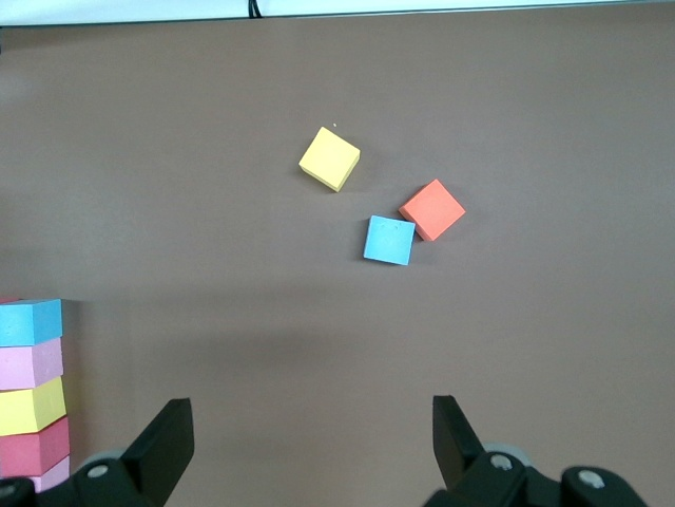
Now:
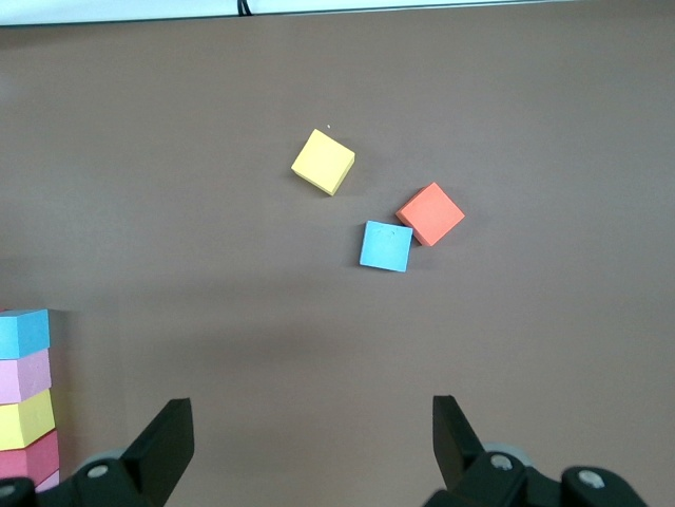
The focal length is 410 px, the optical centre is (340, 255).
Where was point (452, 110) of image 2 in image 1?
[454, 110]
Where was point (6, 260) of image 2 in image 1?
[22, 251]
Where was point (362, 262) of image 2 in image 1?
[366, 256]
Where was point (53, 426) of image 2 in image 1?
[64, 412]
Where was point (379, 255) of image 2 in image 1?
[382, 248]
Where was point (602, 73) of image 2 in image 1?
[599, 76]
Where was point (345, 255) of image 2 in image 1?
[349, 248]
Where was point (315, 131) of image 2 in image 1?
[322, 129]
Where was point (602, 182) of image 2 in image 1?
[599, 181]
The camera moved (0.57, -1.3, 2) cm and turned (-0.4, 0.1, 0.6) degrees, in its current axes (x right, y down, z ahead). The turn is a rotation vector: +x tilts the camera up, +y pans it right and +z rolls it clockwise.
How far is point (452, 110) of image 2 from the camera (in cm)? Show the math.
In image 1: (454, 110)
Lens distortion: small
Without the rotation = (454, 110) rotated by (0.4, -0.1, -0.6) degrees = (452, 106)
Shift in y = 106 - 110 = -4 px, too small to triangulate
Estimated depth ≈ 58.3 cm
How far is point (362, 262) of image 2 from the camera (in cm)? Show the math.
In image 1: (366, 256)
Lens distortion: small
Without the rotation = (366, 256) rotated by (0.4, -0.1, -0.6) degrees = (365, 253)
Shift in y = 253 - 262 = -9 px, too small to triangulate
Estimated depth ≈ 54.1 cm
